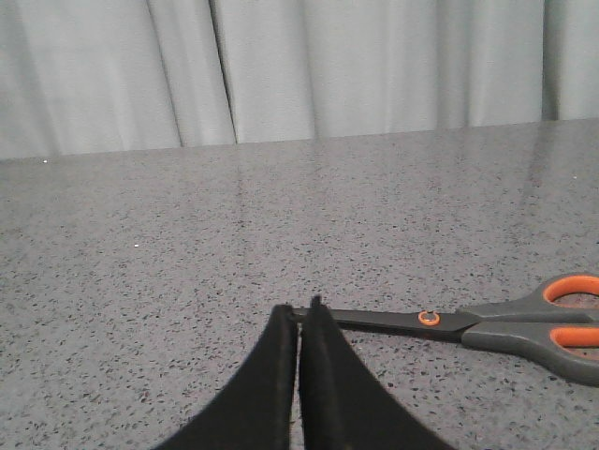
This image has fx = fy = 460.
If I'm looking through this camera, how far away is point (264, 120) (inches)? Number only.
23
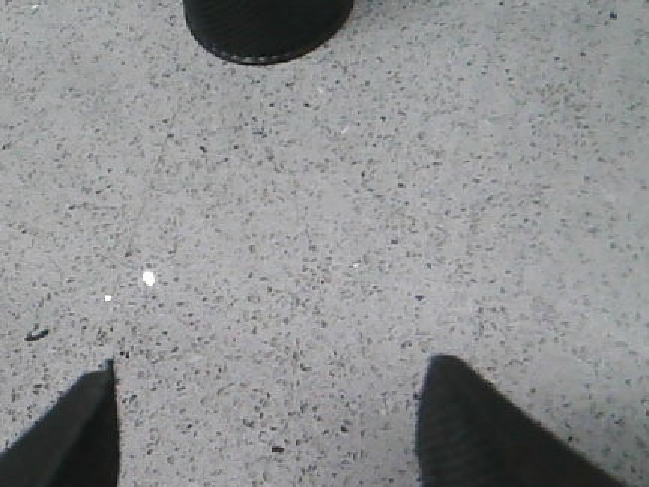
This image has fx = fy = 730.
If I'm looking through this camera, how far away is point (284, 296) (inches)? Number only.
11
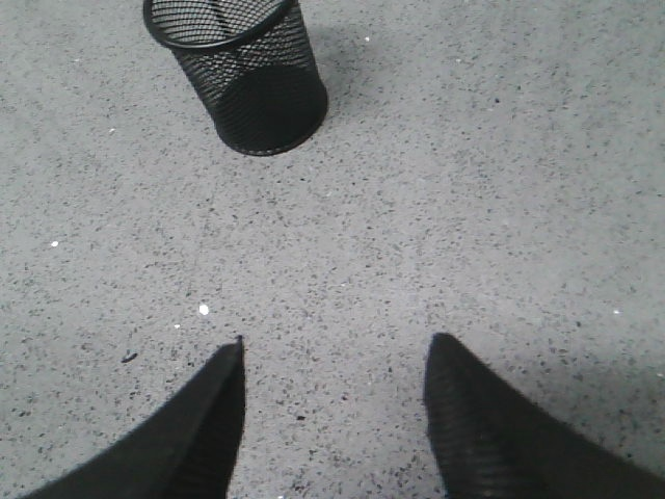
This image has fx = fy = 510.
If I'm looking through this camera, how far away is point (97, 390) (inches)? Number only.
11
